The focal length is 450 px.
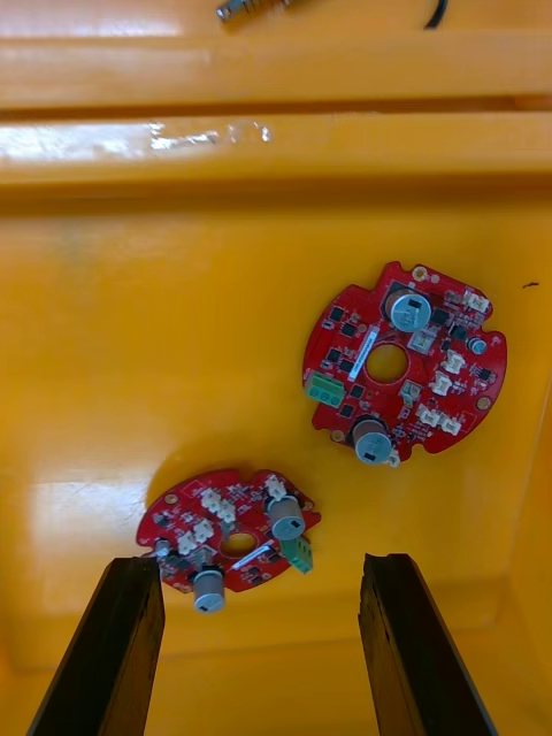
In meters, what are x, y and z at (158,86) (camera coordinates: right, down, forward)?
(-0.027, -0.068, 0.113)

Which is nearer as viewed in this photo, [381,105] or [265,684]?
[381,105]

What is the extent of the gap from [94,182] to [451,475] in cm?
22.0

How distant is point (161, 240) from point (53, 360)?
0.243 feet

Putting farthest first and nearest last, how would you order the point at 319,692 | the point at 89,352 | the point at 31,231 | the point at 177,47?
1. the point at 319,692
2. the point at 89,352
3. the point at 31,231
4. the point at 177,47

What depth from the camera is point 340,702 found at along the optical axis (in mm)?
253

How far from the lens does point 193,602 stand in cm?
23.7

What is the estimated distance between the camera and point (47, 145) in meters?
0.12

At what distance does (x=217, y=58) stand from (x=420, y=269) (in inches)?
4.72

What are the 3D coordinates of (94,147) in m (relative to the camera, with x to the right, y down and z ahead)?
(-0.044, -0.054, 0.117)

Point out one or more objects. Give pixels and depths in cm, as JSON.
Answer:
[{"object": "yellow bin", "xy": [139, 345], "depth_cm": 20.4}]

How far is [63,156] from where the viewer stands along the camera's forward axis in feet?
0.38

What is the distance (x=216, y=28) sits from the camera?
0.536 feet

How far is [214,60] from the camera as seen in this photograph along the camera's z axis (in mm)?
111

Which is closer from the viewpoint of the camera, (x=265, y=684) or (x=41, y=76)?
(x=41, y=76)

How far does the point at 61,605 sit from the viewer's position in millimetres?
254

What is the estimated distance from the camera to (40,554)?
241mm
